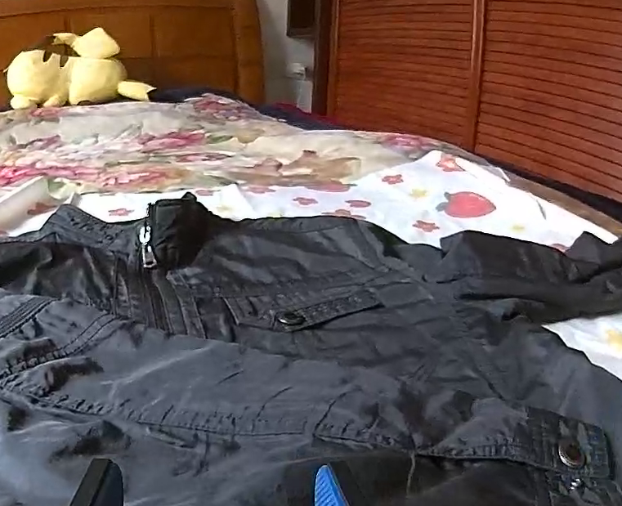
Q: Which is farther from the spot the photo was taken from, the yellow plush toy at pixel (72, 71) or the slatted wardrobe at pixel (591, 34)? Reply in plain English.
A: Between the slatted wardrobe at pixel (591, 34) and the yellow plush toy at pixel (72, 71), the one that lies farther from the camera is the yellow plush toy.
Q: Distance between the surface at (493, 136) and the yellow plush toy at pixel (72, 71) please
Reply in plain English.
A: The straight-line distance between the surface at (493, 136) and the yellow plush toy at pixel (72, 71) is 3.9 feet.
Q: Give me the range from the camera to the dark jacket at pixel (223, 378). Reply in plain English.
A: The dark jacket at pixel (223, 378) lies at roughly 0.8 feet from the camera.
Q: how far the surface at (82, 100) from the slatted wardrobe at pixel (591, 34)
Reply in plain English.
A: The real-world distance between the surface at (82, 100) and the slatted wardrobe at pixel (591, 34) is approximately 4.4 feet.
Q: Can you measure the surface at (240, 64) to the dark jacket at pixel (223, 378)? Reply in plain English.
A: The estimated distance from the dark jacket at pixel (223, 378) to the surface at (240, 64) is 5.9 feet.
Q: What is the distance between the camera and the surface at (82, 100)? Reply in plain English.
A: Along the camera's viewing axis, the surface at (82, 100) is 4.5 feet out.
